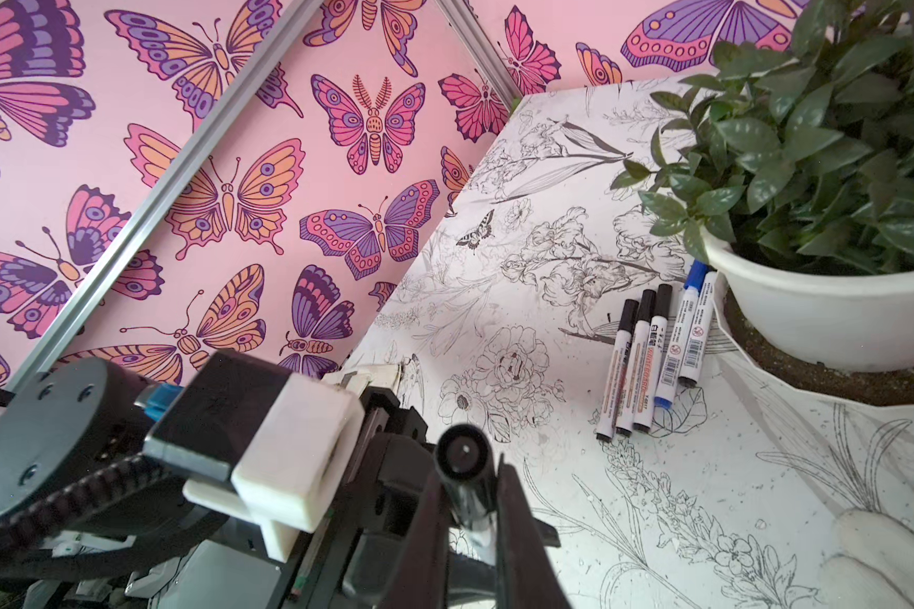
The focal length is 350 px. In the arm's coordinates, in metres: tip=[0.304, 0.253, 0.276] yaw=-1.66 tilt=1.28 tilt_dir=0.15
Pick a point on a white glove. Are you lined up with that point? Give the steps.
White glove: pixel (887, 568)
Where the gripper would land if lowered vertically: (698, 567)
Offset right in the picture ≈ 0.096 m
Offset up in the picture ≈ -0.006 m
Picture right, in the arm's axes = (cos(yaw), sin(yaw)) = (cos(-1.66), sin(-1.66)) = (-0.089, -0.996)
Picture up, in the arm's axes = (-sin(yaw), cos(yaw)) = (0.996, -0.089)
Move = offset right · picture right + offset up · picture up = 0.096 · (-0.089, -0.996) + (-0.006) · (0.996, -0.089) = (-0.015, -0.095) m
Goal = tip + move = (0.304, 0.253) + (-0.015, -0.095) = (0.289, 0.158) m
Distance to move = √((-0.015)² + (-0.095)²) = 0.096 m
Lined up (within 0.02 m)? 0.096 ≥ 0.02, so no
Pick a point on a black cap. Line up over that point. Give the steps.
Black cap: pixel (629, 312)
Where the gripper would land if lowered vertically: (698, 567)
Offset right in the picture ≈ 0.019 m, ignoring height (the point only appears left of the landing spot because of the viewpoint)
Offset up in the picture ≈ 0.195 m
Picture right, in the arm's axes = (cos(yaw), sin(yaw)) = (cos(-1.66), sin(-1.66)) = (-0.089, -0.996)
Picture up, in the arm's axes = (-sin(yaw), cos(yaw)) = (0.996, -0.089)
Move = offset right · picture right + offset up · picture up = 0.019 · (-0.089, -0.996) + 0.195 · (0.996, -0.089) = (0.193, -0.036) m
Goal = tip + move = (0.304, 0.253) + (0.193, -0.036) = (0.497, 0.217) m
Distance to move = √(0.193² + (-0.036)²) = 0.196 m
Lined up to begin with (within 0.02 m)? 0.196 ≥ 0.02, so no
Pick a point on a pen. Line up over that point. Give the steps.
Pen: pixel (619, 362)
Where the gripper would land if lowered vertically: (698, 567)
Offset right in the picture ≈ -0.006 m
Offset up in the picture ≈ 0.150 m
Picture right, in the arm's axes = (cos(yaw), sin(yaw)) = (cos(-1.66), sin(-1.66)) = (-0.089, -0.996)
Picture up, in the arm's axes = (-sin(yaw), cos(yaw)) = (0.996, -0.089)
Move = offset right · picture right + offset up · picture up = -0.006 · (-0.089, -0.996) + 0.150 · (0.996, -0.089) = (0.150, -0.007) m
Goal = tip + move = (0.304, 0.253) + (0.150, -0.007) = (0.454, 0.246) m
Distance to move = √(0.150² + (-0.007)²) = 0.150 m
Lined up to begin with (within 0.02 m)? 0.150 ≥ 0.02, so no
